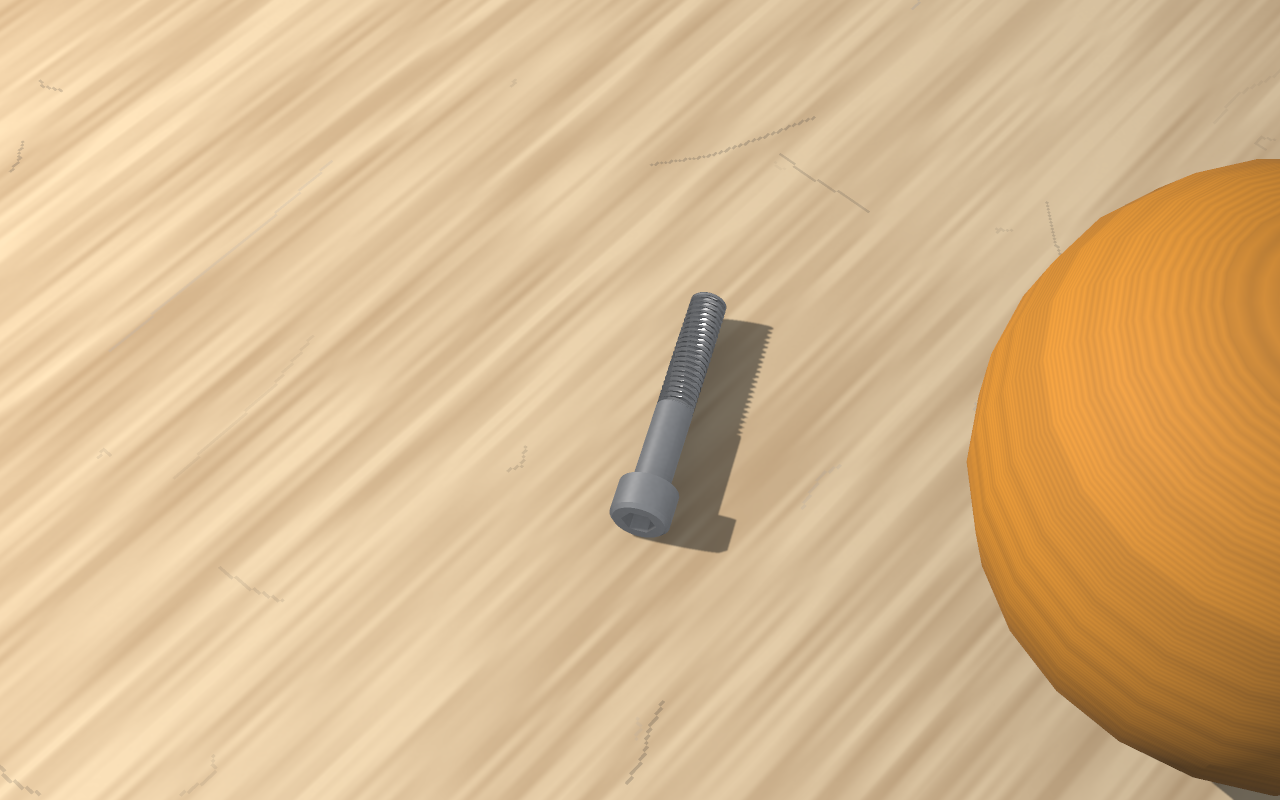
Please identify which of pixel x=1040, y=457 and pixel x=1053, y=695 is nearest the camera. Pixel x=1040, y=457.
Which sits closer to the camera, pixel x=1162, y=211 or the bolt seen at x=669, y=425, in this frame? Pixel x=1162, y=211.
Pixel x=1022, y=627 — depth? ~275 mm.
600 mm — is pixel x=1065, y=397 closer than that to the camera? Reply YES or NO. YES.
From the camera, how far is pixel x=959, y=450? ~327 mm.
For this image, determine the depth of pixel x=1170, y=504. ~247 mm.
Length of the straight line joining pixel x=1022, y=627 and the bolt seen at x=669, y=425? ~68 mm.
